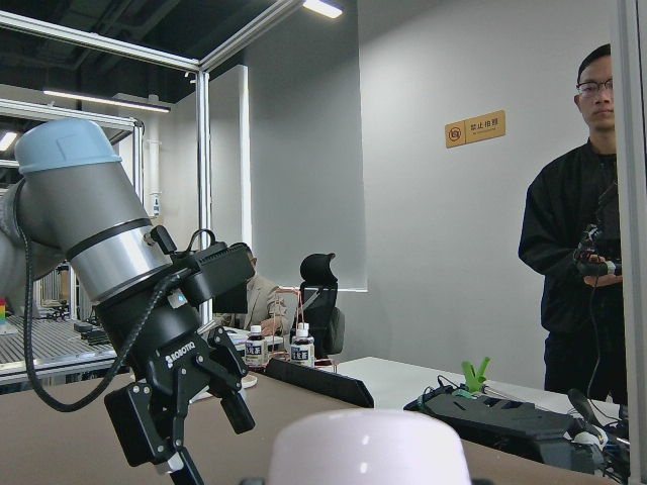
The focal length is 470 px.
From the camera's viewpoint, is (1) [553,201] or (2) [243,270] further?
(1) [553,201]

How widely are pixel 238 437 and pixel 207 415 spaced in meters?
0.140

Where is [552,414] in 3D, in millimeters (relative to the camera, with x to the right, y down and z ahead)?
(397, 303, 813)

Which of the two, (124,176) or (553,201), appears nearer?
(124,176)

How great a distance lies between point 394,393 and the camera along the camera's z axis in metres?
1.379

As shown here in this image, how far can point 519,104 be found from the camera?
2675 millimetres

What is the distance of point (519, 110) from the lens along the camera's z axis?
267.6 centimetres

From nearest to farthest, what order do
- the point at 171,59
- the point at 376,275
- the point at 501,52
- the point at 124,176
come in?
1. the point at 124,176
2. the point at 171,59
3. the point at 501,52
4. the point at 376,275

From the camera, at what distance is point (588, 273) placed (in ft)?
4.307

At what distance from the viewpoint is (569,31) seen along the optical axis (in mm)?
2460

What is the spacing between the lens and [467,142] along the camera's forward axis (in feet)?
9.607

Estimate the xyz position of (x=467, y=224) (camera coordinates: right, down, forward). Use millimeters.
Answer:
(898, -102, 2942)

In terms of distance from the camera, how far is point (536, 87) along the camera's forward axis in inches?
102.31

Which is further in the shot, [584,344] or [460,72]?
[460,72]

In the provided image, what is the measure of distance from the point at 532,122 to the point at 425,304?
1.327 m

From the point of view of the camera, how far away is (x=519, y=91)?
2672mm

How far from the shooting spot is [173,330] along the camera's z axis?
1.287ft

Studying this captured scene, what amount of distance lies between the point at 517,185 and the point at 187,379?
8.678 feet

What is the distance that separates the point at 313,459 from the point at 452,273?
9.919ft

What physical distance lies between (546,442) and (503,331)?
7.147ft

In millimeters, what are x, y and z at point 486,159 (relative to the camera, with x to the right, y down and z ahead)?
(981, -496, 2833)

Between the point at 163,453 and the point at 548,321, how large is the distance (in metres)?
1.521

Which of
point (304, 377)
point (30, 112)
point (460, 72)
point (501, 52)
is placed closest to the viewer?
point (304, 377)
